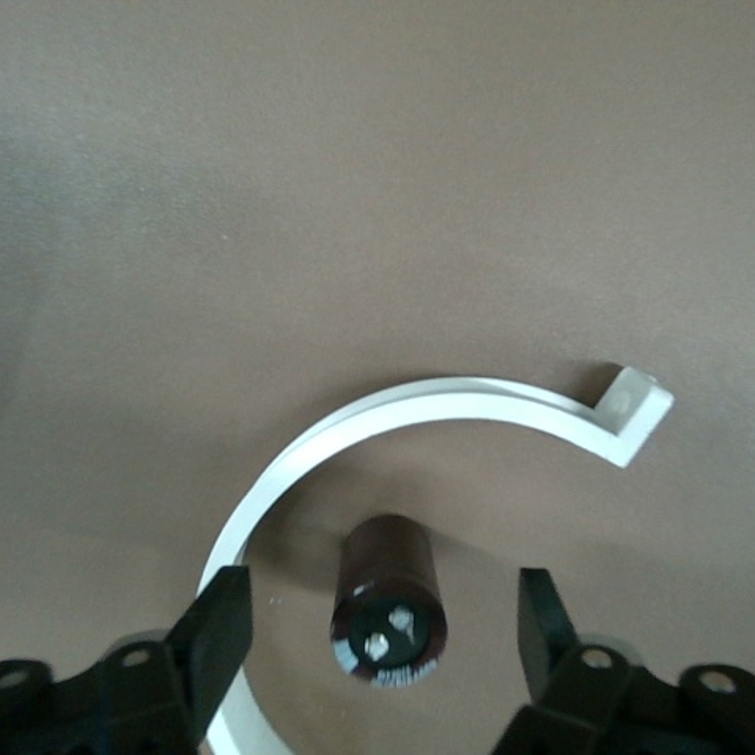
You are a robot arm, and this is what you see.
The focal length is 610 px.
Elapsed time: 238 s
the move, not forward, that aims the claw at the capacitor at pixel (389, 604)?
Shift 0.3 centimetres right and 1.0 centimetres up.
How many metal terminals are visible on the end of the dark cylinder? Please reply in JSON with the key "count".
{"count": 2}
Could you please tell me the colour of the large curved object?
White
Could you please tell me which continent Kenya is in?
Africa
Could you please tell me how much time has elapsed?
The elapsed time is 238 seconds.
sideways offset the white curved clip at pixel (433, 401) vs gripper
1.4 centimetres right, approximately.
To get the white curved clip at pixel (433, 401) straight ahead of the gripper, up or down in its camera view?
In the picture, up.
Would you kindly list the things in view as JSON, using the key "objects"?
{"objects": ["white curved piece with a hooked end", "dark brown cylinder with metal terminals", "black gripper fingers", "plain brownish surface"]}
